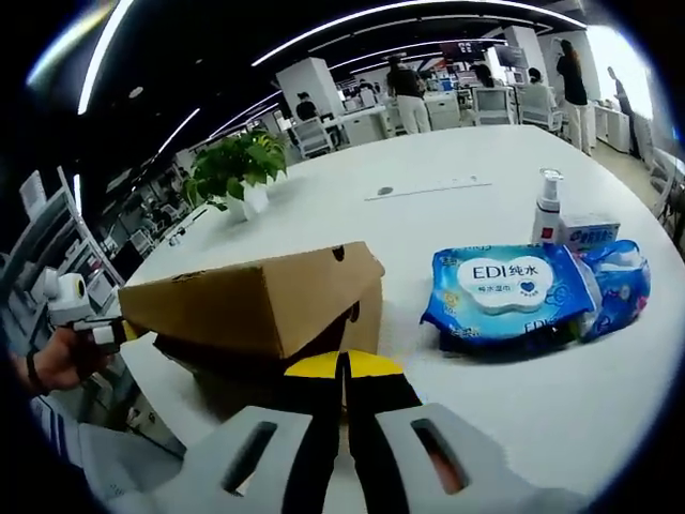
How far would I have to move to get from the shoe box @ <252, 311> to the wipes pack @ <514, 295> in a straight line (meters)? Around 0.211m, point to point.
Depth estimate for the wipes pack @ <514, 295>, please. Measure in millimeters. I'd estimate 163mm.
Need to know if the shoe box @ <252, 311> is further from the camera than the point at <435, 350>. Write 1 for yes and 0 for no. 0
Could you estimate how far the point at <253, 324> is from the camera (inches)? 3.4in, roughly.
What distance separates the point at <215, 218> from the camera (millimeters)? 938mm from the camera.
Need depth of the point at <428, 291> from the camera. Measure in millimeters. Approximately 258mm.
